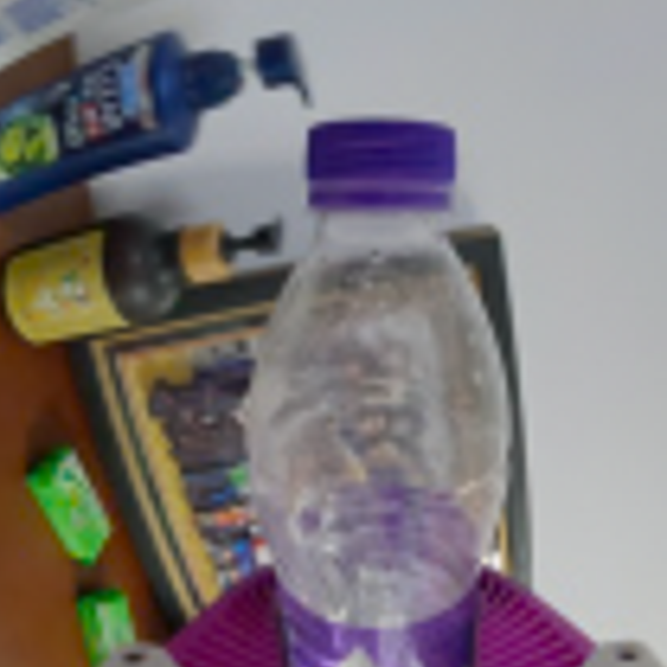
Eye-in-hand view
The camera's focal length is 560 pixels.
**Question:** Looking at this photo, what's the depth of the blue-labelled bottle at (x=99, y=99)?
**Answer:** The blue-labelled bottle at (x=99, y=99) appears at a camera distance of 28.1 cm.

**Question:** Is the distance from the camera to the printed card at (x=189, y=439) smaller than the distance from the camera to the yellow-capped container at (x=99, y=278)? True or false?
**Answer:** False

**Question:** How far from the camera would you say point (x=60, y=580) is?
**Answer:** Seen from the camera, point (x=60, y=580) lies at a depth of 35.1 cm.

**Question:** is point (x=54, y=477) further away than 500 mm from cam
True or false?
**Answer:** False

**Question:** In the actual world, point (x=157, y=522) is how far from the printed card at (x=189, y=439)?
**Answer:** The vector from point (x=157, y=522) to the printed card at (x=189, y=439) has a length of 8.3 cm.

